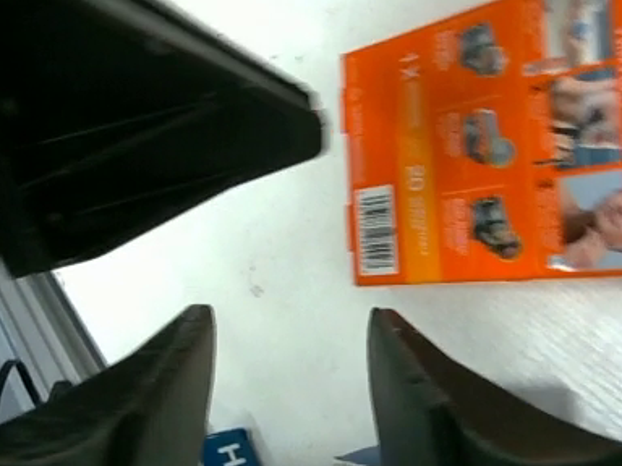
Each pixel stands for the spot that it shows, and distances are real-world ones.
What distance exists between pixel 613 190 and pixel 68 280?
1.353ft

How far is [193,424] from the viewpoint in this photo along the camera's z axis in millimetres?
123

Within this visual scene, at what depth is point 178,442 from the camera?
0.111 m

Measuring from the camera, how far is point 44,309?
523 millimetres

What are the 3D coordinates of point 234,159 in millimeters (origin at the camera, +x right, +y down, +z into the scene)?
(-20, -19, 163)

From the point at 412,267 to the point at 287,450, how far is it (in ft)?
0.442

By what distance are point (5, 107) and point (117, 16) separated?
30mm

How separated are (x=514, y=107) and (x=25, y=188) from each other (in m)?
0.156

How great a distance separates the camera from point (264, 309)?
0.337m

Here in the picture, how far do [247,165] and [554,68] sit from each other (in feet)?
0.358

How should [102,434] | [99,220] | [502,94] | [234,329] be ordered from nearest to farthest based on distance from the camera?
[102,434] < [99,220] < [502,94] < [234,329]

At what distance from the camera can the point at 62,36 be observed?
4.98 inches

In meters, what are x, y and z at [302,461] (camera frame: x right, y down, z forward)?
(-0.004, 0.113, 0.315)

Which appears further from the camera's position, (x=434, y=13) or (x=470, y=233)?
(x=434, y=13)

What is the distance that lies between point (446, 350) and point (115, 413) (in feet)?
0.647

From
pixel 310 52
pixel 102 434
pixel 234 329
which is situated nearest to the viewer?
pixel 102 434

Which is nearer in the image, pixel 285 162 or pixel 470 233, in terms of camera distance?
pixel 285 162

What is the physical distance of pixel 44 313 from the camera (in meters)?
0.523

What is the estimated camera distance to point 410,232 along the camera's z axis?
24.3 centimetres

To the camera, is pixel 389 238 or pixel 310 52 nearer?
pixel 389 238

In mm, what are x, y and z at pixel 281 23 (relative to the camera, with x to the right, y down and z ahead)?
(-16, -110, 333)

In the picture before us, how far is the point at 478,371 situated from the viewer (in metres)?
0.251

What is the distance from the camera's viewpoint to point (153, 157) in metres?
0.152
